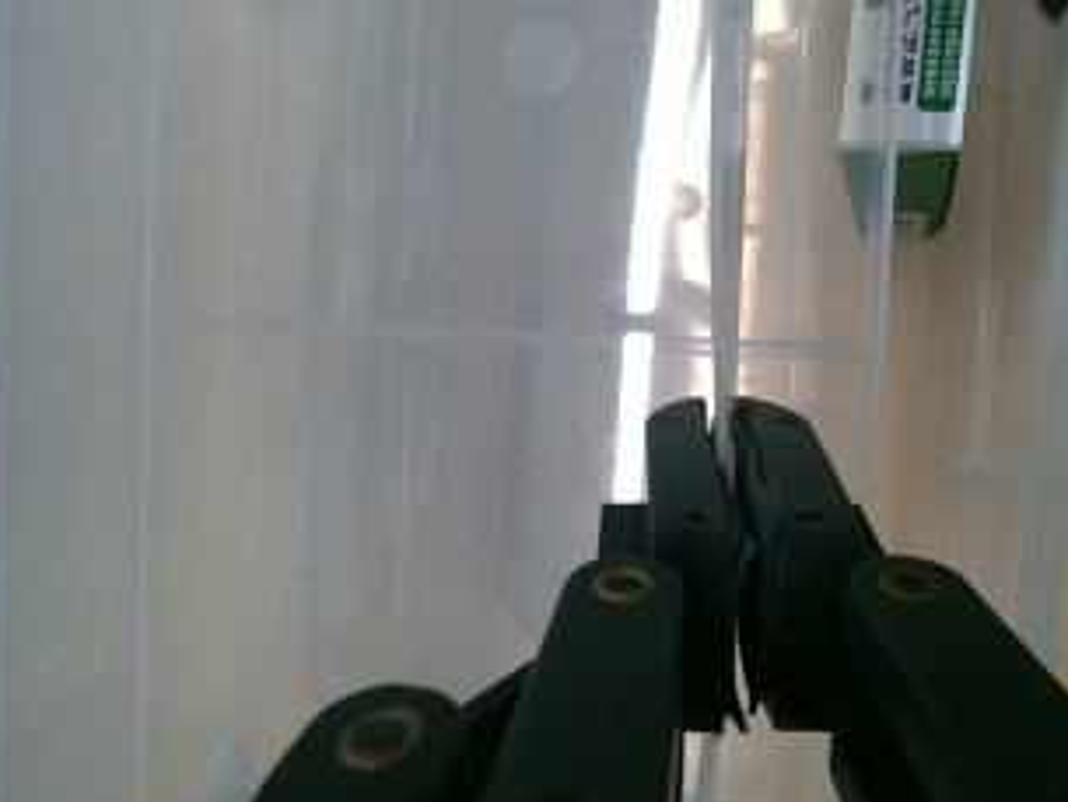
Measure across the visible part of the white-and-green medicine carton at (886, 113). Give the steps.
Real size ≈ 2.6 cm
Opposite edges: (841, 109), (960, 120)
Size in the image = √((960 - 841)² + (120 - 109)²) = 120 px
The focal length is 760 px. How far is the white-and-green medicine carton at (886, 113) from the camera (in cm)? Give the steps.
Depth = focal length × real size / size in the image = 760 × 2.6 / 120 = 16.5 cm
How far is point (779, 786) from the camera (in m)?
0.273
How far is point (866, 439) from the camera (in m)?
0.263
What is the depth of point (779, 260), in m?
0.269
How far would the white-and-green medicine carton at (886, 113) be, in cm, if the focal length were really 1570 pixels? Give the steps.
Depth = focal length × real size / size in the image = 1570 × 2.6 / 120 = 34.0 cm
